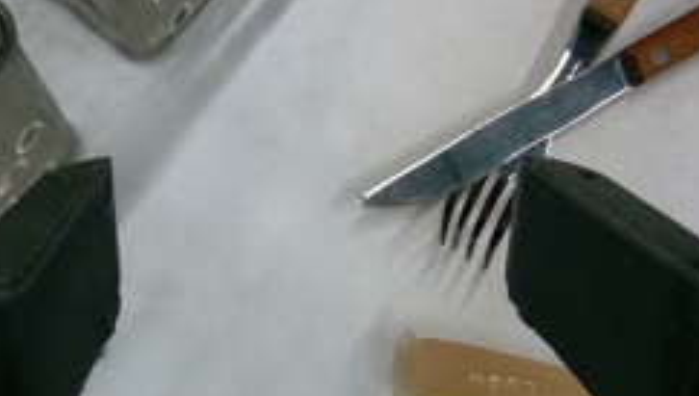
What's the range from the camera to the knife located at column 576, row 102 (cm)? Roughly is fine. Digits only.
22

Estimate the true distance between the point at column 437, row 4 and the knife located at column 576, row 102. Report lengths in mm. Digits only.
58

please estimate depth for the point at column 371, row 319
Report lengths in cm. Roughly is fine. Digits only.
20

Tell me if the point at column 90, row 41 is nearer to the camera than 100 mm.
No.

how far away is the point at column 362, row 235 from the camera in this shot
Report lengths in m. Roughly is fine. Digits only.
0.20

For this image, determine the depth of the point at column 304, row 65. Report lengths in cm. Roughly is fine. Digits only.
21

